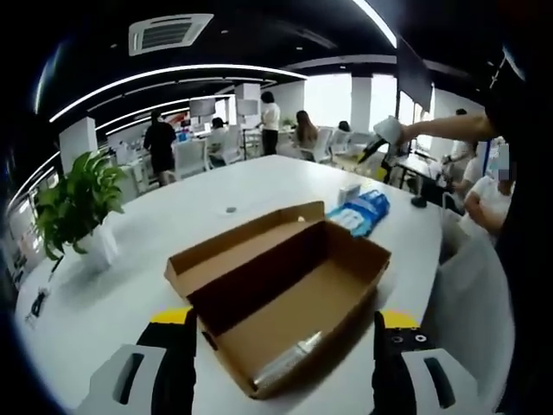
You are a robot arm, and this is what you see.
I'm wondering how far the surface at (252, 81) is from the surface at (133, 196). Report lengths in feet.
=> approximately 15.7 ft
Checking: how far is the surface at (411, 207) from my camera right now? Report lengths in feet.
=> approximately 2.0 ft
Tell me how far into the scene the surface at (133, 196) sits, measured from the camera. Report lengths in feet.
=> approximately 7.2 ft
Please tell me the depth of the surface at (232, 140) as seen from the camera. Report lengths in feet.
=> approximately 8.3 ft
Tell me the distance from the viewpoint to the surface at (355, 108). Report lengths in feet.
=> approximately 12.1 ft
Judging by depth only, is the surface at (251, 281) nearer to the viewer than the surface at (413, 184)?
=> yes
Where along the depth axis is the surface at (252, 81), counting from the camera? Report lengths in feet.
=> approximately 14.3 ft
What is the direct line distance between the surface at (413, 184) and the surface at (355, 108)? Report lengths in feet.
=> approximately 10.0 ft
